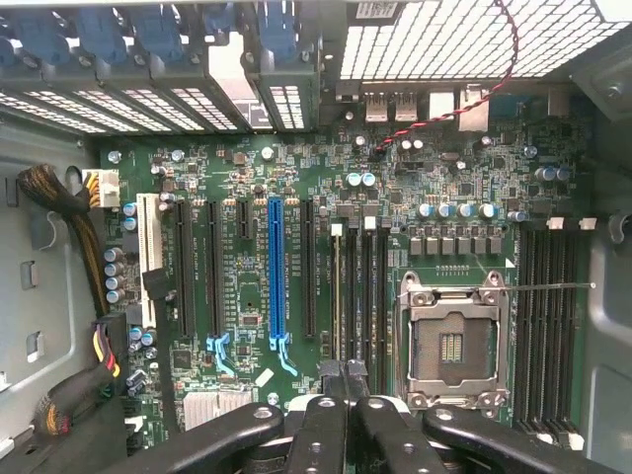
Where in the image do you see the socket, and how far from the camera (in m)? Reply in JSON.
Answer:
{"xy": [451, 342], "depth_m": 0.261}

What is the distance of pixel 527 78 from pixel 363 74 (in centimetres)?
9.3

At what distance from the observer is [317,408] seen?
0.107 metres

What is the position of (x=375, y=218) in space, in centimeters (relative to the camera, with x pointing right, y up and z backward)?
(3.9, 1.5, -24.9)

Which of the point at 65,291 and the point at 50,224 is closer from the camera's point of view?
the point at 50,224

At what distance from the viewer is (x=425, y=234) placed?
0.257 metres

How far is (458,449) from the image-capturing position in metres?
0.093

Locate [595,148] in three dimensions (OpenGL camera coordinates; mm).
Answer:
(183, 61, -251)

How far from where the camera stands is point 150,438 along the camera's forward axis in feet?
0.889

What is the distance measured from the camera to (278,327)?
0.258 metres

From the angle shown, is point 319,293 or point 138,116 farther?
point 319,293

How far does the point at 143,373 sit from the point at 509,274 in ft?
0.846

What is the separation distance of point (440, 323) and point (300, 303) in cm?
9.4

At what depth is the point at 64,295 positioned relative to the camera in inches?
9.03

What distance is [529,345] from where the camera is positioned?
0.859 feet

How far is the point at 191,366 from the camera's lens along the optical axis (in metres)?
0.266

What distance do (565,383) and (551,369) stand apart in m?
0.013

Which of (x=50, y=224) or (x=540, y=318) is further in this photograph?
(x=540, y=318)
